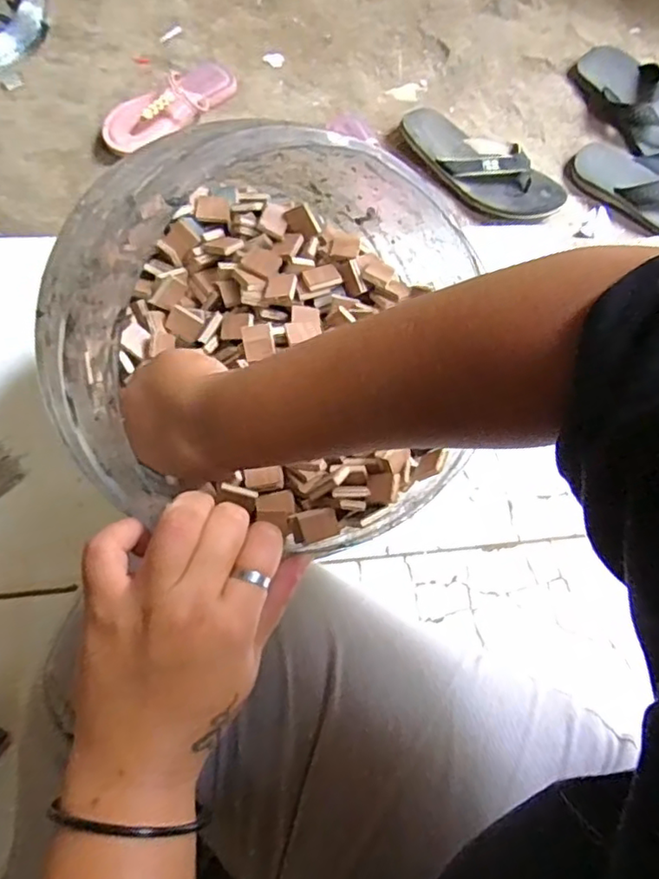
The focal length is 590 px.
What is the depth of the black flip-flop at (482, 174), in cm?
87.0
